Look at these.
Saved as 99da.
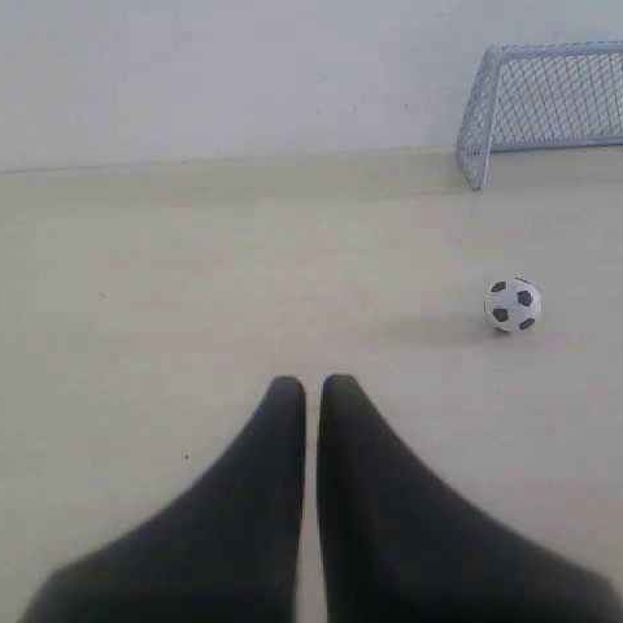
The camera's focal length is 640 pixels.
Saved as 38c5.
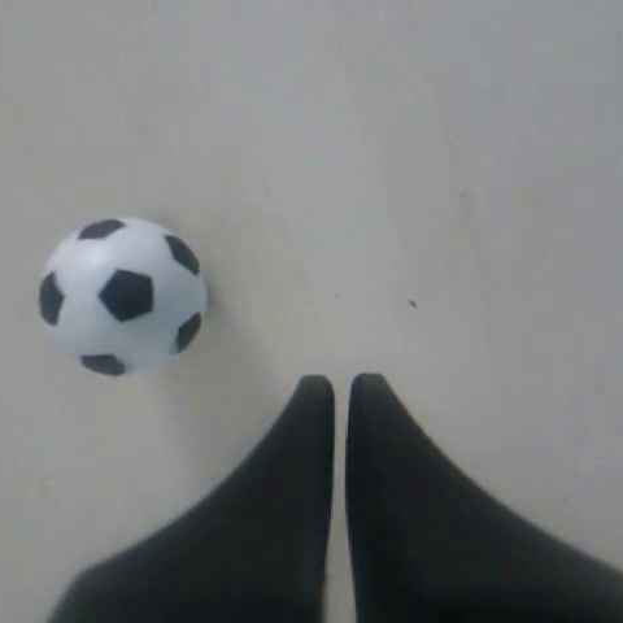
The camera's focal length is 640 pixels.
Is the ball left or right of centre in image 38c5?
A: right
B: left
B: left
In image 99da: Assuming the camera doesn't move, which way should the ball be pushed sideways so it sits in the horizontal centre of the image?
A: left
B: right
A: left
